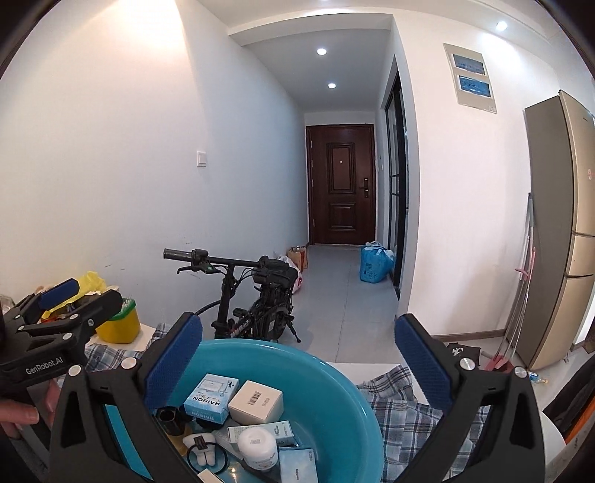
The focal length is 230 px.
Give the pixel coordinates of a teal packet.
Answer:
(299,464)

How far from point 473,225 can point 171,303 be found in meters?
1.80

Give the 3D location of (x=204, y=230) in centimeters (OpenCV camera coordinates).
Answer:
(-55.6, -10.6, 130.9)

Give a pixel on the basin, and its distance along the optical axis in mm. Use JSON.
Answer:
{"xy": [335, 383], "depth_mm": 250}

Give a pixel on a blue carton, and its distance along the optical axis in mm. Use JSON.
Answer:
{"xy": [211, 396], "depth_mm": 251}

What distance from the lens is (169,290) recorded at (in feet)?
3.34

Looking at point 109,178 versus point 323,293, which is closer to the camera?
point 109,178

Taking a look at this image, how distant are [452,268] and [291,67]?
2.47m

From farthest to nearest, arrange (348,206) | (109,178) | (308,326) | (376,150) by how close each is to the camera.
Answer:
1. (348,206)
2. (376,150)
3. (308,326)
4. (109,178)

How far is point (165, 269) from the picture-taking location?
39.05 inches

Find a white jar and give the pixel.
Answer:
[257,446]

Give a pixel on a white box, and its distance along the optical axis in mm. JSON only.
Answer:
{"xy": [256, 401], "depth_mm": 255}

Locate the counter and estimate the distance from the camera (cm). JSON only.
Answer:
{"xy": [376, 368], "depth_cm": 37.6}

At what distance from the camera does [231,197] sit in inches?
62.64

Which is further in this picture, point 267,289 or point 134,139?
point 267,289

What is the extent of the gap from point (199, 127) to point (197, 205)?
47.8 centimetres

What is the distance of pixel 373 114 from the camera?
130.54 inches

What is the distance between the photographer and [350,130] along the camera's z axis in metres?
3.52

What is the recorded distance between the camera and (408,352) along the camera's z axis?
0.289ft

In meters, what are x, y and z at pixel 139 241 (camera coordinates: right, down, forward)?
(-0.682, -0.029, 0.824)

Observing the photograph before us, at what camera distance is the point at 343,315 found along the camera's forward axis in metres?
1.89

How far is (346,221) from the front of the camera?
399.2 centimetres

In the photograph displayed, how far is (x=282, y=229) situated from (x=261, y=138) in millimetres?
1129
